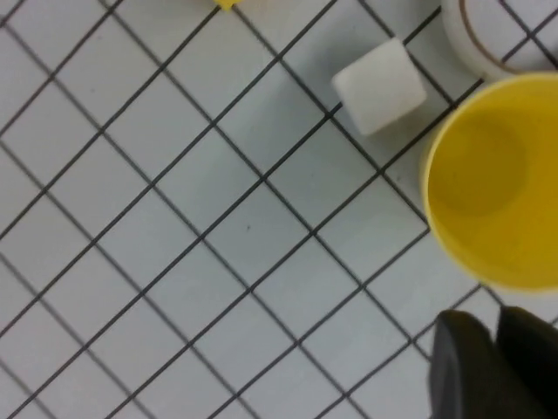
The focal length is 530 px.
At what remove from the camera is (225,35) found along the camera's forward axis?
0.943ft

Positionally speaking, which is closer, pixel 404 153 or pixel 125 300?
pixel 404 153

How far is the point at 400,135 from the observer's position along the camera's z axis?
0.28 meters

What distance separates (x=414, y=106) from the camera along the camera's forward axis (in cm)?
26.2

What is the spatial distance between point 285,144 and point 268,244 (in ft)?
0.19

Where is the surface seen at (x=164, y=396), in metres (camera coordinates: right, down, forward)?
(-0.070, 0.109, 0.320)

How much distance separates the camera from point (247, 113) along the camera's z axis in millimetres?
291

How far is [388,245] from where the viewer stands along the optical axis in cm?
28.8

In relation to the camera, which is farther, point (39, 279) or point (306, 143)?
point (39, 279)

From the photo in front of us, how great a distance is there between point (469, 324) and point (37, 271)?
0.28 meters

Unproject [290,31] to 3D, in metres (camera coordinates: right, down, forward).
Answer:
(0.005, -0.097, 0.282)

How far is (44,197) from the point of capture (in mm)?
311

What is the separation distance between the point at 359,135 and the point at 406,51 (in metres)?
0.05

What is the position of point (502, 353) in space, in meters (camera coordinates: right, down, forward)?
(0.039, 0.025, 0.095)

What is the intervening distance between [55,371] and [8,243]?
0.08 metres

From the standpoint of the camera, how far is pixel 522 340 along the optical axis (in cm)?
10.1

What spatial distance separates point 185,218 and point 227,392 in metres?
0.11

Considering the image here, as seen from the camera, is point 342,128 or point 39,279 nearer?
point 342,128

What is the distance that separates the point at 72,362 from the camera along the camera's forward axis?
0.33m

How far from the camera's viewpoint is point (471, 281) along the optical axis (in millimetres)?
288
